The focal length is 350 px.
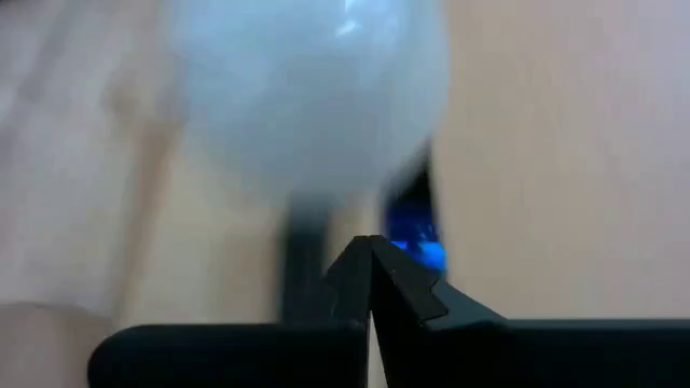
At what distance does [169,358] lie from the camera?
0.116 feet

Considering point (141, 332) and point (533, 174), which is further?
point (533, 174)

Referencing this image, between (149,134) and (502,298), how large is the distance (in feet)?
0.872

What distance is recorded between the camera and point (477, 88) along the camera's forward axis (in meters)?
0.193

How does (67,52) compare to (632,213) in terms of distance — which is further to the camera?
(67,52)

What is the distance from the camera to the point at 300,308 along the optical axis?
0.064 m

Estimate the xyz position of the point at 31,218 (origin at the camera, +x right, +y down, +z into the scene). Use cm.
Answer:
(-23.6, 2.1, 26.4)

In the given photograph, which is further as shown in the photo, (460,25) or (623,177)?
(460,25)

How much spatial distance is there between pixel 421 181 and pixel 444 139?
0.084 feet

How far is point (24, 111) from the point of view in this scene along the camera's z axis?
13.56 inches

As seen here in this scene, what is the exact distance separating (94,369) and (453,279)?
0.139m

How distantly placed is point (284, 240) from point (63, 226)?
17.7 centimetres

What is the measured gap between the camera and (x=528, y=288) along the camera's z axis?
142mm

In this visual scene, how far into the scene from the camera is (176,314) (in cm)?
19.3

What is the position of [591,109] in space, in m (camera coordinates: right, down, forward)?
(0.121, -0.039, 0.168)

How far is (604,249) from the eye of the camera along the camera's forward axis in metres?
0.140

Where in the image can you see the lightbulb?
(307,92)

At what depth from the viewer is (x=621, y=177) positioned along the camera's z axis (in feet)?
0.493
